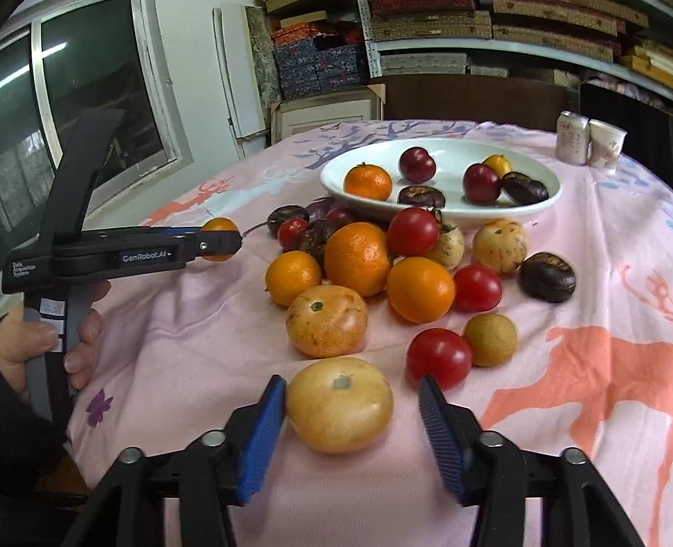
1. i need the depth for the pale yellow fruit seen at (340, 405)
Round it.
Around 0.10 m.
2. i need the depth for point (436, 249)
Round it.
Around 0.18 m.
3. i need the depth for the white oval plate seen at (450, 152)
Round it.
Around 0.37 m.
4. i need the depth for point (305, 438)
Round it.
Around 0.10 m.
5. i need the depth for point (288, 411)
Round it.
Around 0.11 m.
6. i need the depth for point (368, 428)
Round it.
Around 0.10 m.
